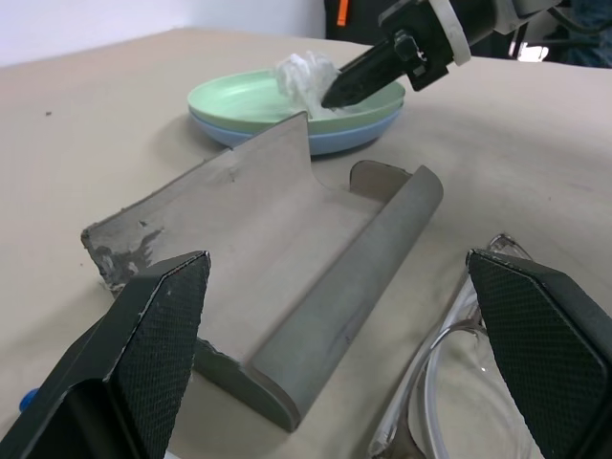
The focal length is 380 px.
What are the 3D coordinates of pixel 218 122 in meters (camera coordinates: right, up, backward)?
(-0.066, 0.083, -0.284)

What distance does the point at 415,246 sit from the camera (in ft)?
0.67

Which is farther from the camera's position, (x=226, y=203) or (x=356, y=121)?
(x=356, y=121)

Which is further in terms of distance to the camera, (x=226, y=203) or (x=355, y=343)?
(x=226, y=203)

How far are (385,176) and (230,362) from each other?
0.15 meters

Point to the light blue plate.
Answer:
[251,135]

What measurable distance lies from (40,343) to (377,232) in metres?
0.15

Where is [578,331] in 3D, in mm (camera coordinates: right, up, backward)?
(46, -17, -63)

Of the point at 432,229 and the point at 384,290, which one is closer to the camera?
the point at 384,290

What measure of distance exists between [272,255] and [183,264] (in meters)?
0.12

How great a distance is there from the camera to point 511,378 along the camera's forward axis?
82 mm

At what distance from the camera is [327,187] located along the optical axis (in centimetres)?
25.8

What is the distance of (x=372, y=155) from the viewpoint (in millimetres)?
294

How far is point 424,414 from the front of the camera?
128mm

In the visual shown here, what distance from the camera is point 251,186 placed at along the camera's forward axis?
0.21 metres

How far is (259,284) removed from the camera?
18.8 cm

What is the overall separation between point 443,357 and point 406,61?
0.20m

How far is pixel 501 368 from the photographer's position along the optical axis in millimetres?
87
